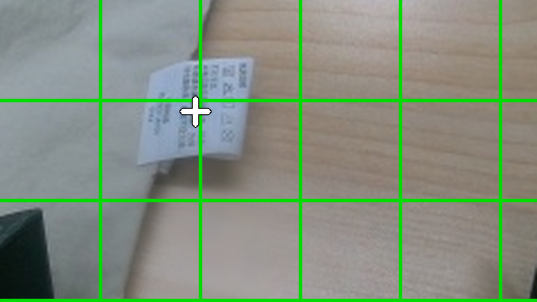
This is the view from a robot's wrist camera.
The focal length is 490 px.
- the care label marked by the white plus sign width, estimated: 2.5cm
